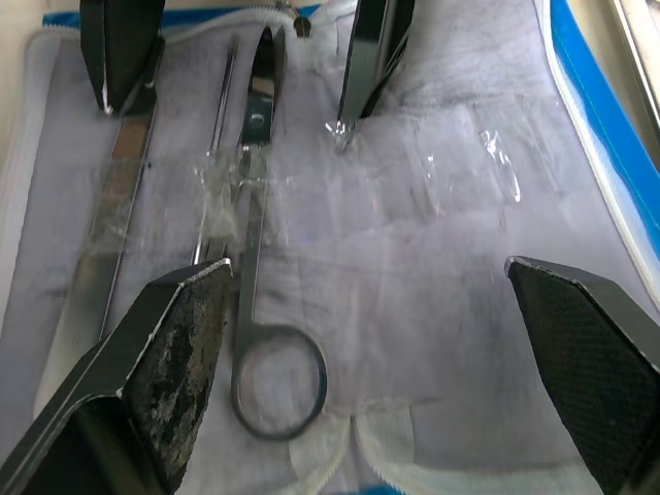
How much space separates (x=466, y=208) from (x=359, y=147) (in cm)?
3.6

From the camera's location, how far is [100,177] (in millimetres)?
110

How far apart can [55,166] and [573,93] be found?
16.1cm

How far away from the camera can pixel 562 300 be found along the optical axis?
77 millimetres

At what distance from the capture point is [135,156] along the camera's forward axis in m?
0.12

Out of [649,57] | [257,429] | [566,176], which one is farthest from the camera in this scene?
[649,57]

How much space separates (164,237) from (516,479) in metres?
0.10

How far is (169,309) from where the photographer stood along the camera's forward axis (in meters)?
0.07

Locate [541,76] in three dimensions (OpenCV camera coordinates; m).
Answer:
(0.071, -0.056, 0.134)

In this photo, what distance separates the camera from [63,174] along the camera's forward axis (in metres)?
0.11

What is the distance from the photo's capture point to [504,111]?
12.8cm

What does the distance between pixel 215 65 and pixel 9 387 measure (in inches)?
4.16

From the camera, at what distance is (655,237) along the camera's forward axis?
0.11 meters

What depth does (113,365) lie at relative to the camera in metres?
0.06

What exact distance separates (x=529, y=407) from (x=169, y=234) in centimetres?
10.0

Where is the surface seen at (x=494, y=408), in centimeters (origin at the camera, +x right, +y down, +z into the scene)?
(3.9, 3.9, 9.5)

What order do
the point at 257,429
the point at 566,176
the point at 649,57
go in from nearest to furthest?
the point at 257,429 → the point at 566,176 → the point at 649,57

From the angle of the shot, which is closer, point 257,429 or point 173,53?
point 257,429

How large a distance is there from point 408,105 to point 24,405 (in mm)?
127

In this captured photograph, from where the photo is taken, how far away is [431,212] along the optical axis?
113mm

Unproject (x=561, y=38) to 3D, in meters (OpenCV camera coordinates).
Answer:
(0.079, -0.070, 0.135)

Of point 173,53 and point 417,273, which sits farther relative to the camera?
point 173,53
